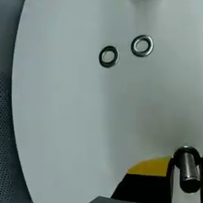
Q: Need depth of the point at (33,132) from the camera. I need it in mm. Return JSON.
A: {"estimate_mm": 186}
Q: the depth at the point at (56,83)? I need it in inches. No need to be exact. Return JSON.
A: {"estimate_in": 7}
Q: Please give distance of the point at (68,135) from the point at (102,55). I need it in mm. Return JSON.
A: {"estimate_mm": 78}
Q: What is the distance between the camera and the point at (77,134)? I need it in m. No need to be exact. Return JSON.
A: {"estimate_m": 0.16}
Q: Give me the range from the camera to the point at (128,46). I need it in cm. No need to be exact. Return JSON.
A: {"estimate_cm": 15}
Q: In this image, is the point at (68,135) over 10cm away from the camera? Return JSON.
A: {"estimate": true}
